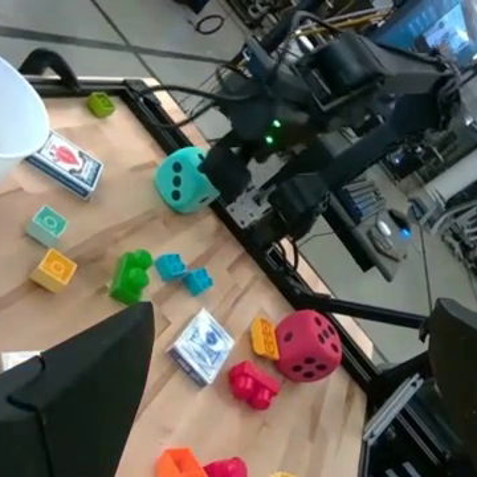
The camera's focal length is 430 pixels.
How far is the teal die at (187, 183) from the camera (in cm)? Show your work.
Real size ≈ 9.5 cm
Edges: (172, 153), (199, 208)
Size in the image = √((199 − 172)² + (208 − 153)²) = 61 px
Distance from the camera = focal length × real size ÷ size in the image = 430 × 9.5 ÷ 61 = 67.0 cm
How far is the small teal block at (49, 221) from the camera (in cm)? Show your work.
Real size ≈ 3.7 cm
Edges: (38, 240), (56, 212)
Size in the image = √((56 − 38)² + (240 − 212)²) = 33 px
Distance from the camera = focal length × real size ÷ size in the image = 430 × 3.7 ÷ 33 = 48.2 cm
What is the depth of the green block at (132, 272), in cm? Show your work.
Real size ≈ 6.5 cm
Edges: (124, 302), (140, 249)
Size in the image = √((140 − 124)² + (302 − 249)²) = 55 px
Distance from the camera = focal length × real size ÷ size in the image = 430 × 6.5 ÷ 55 = 50.8 cm
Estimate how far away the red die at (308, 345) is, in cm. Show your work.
Real size ≈ 10.5 cm
Edges: (308, 310), (308, 380)
Size in the image = 380 − 310 = 70 px
Distance from the camera = focal length × real size ÷ size in the image = 430 × 10.5 ÷ 70 = 64.5 cm
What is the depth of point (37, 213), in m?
0.452
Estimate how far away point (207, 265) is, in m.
0.673
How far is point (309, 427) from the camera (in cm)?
62.1
